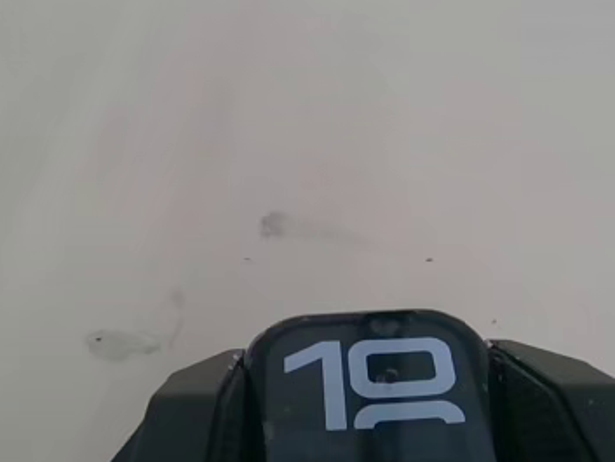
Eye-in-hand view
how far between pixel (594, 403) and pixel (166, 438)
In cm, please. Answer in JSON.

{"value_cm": 4.5}

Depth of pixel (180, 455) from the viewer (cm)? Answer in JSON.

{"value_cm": 6.6}

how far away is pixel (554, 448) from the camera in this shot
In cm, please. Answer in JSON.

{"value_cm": 7.1}

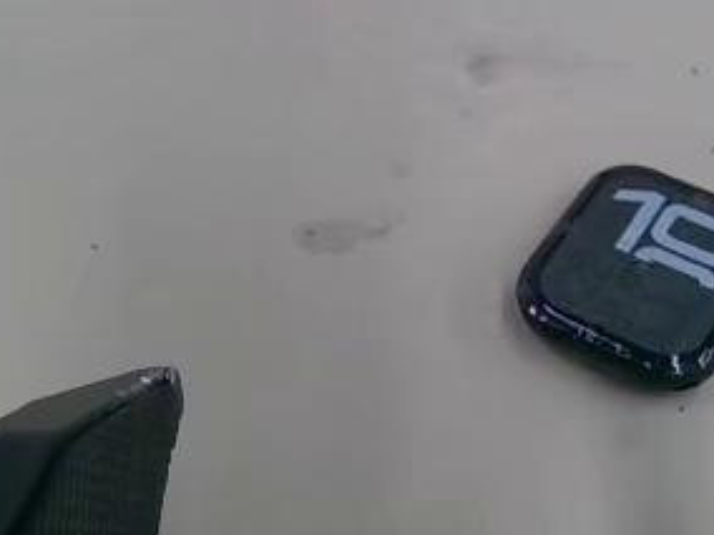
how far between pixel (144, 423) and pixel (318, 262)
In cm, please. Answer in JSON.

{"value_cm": 9.6}

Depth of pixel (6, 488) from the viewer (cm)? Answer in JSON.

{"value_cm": 7.1}

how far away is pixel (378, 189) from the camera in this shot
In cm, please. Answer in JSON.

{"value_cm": 19.6}

